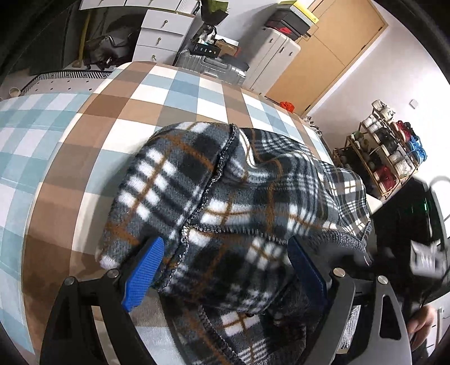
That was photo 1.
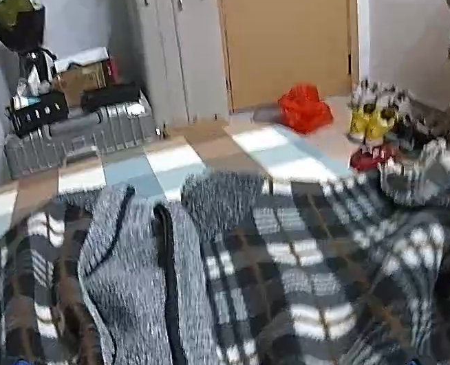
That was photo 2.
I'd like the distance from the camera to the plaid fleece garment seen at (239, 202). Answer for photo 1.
13.5cm
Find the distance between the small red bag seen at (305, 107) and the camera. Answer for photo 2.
165.1cm
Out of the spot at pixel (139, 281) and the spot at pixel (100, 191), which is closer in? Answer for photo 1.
the spot at pixel (139, 281)
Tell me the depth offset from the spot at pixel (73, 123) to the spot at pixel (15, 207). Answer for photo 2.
-62.6cm
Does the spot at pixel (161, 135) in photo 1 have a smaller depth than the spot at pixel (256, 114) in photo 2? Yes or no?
yes
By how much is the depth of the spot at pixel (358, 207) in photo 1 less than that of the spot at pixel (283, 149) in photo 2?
24.1cm
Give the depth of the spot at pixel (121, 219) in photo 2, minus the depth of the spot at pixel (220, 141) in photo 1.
24.4cm
